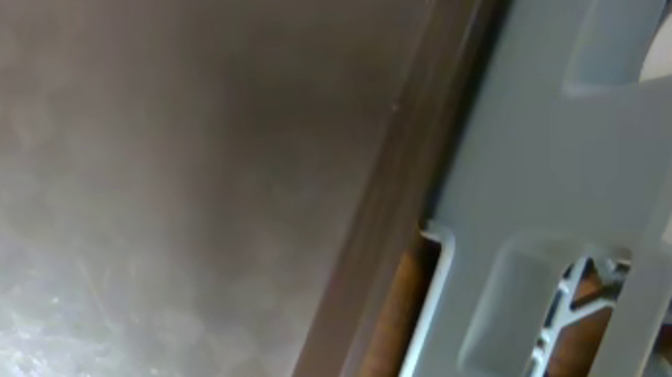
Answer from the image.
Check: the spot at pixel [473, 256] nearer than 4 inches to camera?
Nope
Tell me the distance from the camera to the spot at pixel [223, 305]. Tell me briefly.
Roughly 7.6 inches.
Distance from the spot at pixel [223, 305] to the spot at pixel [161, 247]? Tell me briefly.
They're about 1.0 inches apart.
